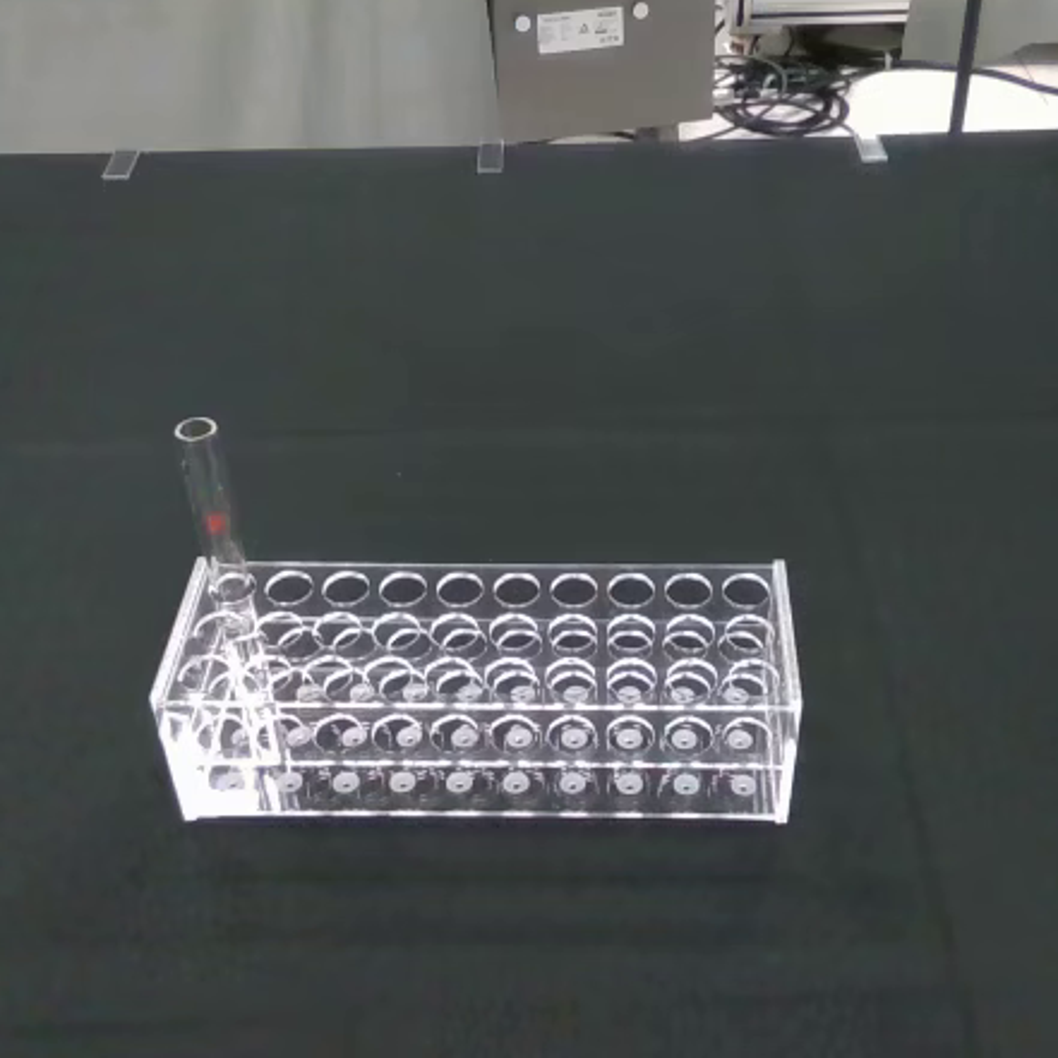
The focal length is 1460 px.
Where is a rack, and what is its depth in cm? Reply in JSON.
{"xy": [481, 699], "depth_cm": 62.6}
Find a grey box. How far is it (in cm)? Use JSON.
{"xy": [598, 13], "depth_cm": 219.8}
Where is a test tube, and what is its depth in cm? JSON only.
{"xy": [209, 502], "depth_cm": 59.2}
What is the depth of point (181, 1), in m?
1.961
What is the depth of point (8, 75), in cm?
190.9
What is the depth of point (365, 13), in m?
2.079
